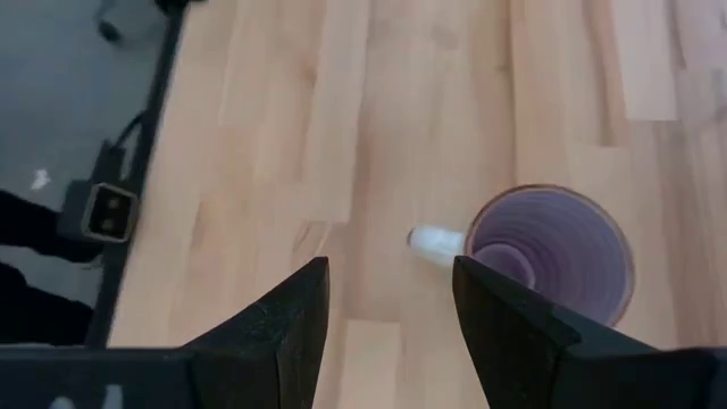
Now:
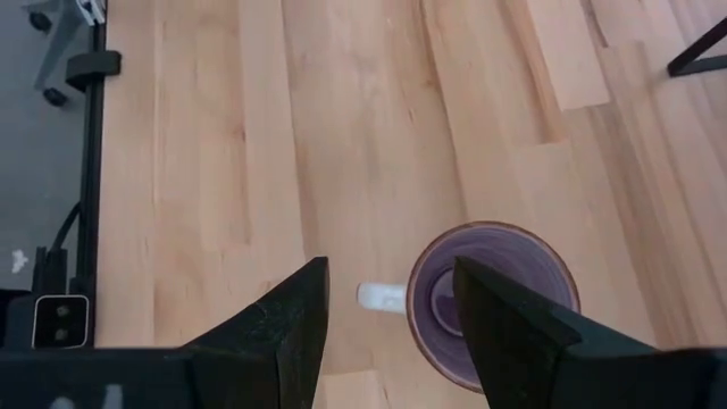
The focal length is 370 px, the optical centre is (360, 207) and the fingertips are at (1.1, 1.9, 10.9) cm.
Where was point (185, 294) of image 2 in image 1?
[229, 217]
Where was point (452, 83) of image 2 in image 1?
[525, 73]
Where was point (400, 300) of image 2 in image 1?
[454, 248]
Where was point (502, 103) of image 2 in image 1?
[570, 101]
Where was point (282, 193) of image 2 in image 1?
[341, 139]
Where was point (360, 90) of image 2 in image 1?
[435, 61]
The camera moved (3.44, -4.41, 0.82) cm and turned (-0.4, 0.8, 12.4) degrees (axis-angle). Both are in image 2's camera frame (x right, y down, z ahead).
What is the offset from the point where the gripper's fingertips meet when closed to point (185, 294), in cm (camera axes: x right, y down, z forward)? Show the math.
Match in image 1: (229, 217)
Lens distortion: small
Corrected for the turn = (229, 217) rotated by (0.4, -0.8, -12.4) degrees = (228, 243)
Parallax in y = 243 − 294 = -51 px
Pixels from centre = 243 − 207 = 36 px
Depth = (focal length × move down − pixels from centre × move ahead) / parallax = (370 × (-4.41) − 36 × 0.82) / (-51) = (-1631.7 − 29.52) / (-51) = -1661.22 / (-51) = 32.6 cm
Right of the camera = (x − centre x) × depth / focal length = (185 − 360) × 32.6 / 370 = -15.4 cm
Down from the camera = (y − centre y) × depth / focal length = (294 − 207) × 32.6 / 370 = 7.7 cm
From the fingertips = (right, down, depth) − fingertips = (-15.4, 7.7, 32.6) − (1.1, 1.9, 10.9) = (-16.5, 5.8, 21.7) cm
Would the fingertips close on that exact spot? no
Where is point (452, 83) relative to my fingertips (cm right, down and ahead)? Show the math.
Match in image 1: (525, 73)
Lens distortion: small
Corrected for the turn = (525, 73) rotated by (0.4, -0.8, -12.4) degrees = (487, 39)
Parallax in y = 39 − 83 = -44 px
Pixels from centre = 39 − 207 = -168 px
Depth = (focal length × move down − pixels from centre × move ahead) / parallax = (370 × (-4.41) − (-168) × 0.82) / (-44) = (-1631.7 − (-137.76)) / (-44) = -1493.94 / (-44) = 34.0 cm
Right of the camera = (x − centre x) × depth / focal length = (452 − 360) × 34.0 / 370 = 8.5 cm
Down from the camera = (y − centre y) × depth / focal length = (83 − 207) × 34.0 / 370 = -11.4 cm
From the fingertips = (right, down, depth) − fingertips = (8.5, -11.4, 34.0) − (1.1, 1.9, 10.9) = (7.4, -13.3, 23.1) cm
Would the fingertips close on that exact spot? no
